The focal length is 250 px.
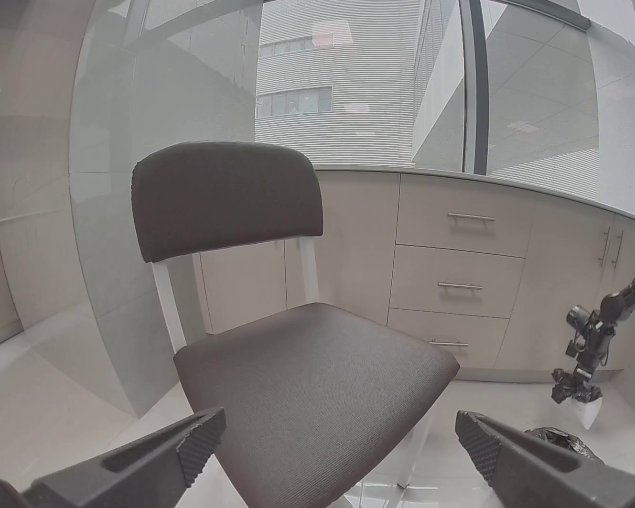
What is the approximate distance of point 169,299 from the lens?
40.7 centimetres

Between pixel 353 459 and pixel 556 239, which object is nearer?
pixel 353 459

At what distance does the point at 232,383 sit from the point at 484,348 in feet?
2.901

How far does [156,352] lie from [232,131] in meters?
1.042

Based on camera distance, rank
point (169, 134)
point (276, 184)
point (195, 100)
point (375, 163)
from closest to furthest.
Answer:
point (276, 184) < point (169, 134) < point (195, 100) < point (375, 163)

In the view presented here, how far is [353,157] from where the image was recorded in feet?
4.107

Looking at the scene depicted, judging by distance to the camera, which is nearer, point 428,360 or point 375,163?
point 428,360

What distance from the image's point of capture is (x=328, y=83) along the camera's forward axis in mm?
1198

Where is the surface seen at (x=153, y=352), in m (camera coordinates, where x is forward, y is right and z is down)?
(0.757, -0.600, 0.330)

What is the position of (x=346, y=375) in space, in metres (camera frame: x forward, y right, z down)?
(0.323, 0.040, 0.172)

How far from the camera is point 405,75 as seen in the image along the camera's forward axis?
1.082 meters

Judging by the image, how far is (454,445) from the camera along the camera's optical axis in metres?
0.562

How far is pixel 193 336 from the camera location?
98.3 centimetres

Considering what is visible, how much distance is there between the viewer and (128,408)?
0.635 m

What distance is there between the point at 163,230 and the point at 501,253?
0.898 metres

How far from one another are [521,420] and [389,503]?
0.602 meters

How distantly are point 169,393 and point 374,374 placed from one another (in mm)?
904

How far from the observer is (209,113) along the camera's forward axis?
979mm

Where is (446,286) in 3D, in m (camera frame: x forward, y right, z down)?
(0.755, 0.428, 0.097)

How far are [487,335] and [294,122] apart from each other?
1359 mm

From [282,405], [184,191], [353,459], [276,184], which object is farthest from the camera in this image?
[276,184]

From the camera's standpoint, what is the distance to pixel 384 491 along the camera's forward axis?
1.468ft

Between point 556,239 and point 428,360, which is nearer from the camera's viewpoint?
point 428,360
